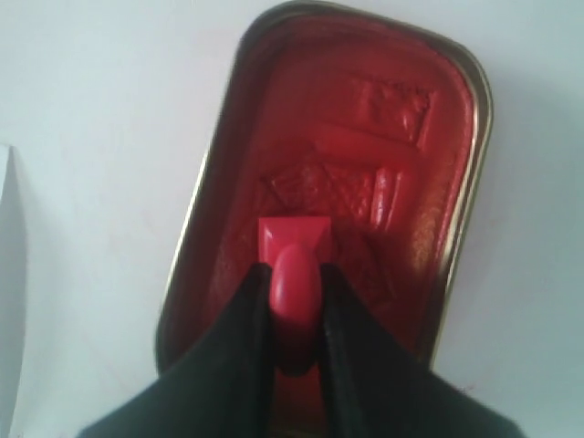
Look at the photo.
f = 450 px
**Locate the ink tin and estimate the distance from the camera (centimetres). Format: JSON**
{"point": [365, 155], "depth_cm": 14.5}

